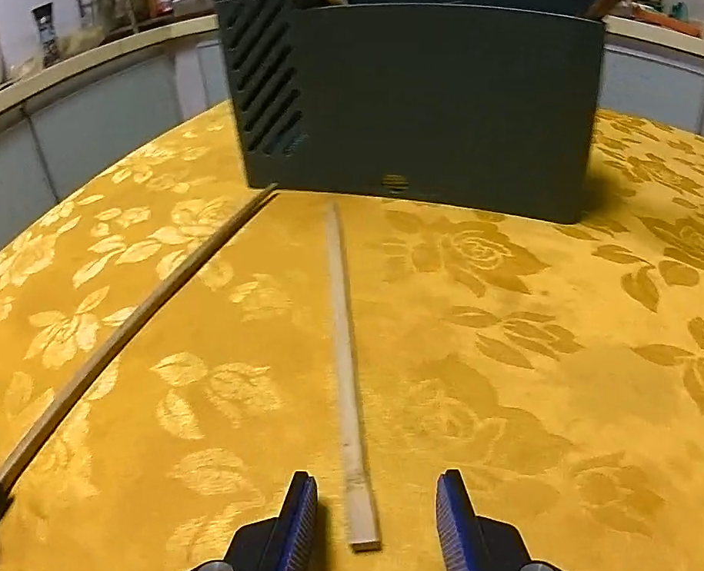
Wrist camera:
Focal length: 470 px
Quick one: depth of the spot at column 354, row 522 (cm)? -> Approx. 11.6 centimetres.
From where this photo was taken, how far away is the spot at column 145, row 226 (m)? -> Approx. 0.282 metres.
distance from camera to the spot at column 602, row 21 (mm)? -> Approx. 177 millimetres.
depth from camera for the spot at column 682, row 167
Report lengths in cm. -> Approx. 32.1 centimetres.
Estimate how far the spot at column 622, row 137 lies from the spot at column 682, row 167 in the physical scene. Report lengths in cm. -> Approx. 7.2 centimetres.
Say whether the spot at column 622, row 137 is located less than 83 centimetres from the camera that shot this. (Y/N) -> Y.
